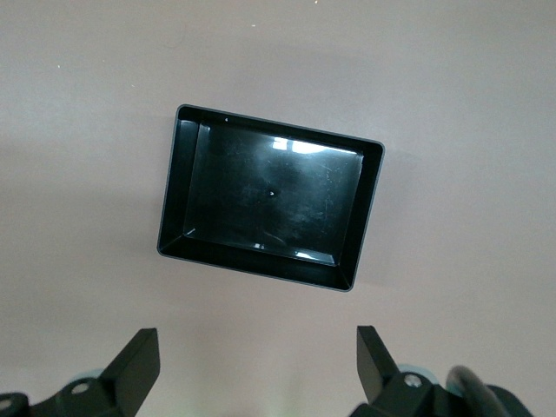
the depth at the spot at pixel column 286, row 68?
0.591 metres

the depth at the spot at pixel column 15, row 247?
0.650 metres

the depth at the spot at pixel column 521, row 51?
0.570 metres

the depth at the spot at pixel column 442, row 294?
0.629 metres

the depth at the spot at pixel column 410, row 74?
0.583 metres

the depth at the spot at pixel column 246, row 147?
0.611 metres

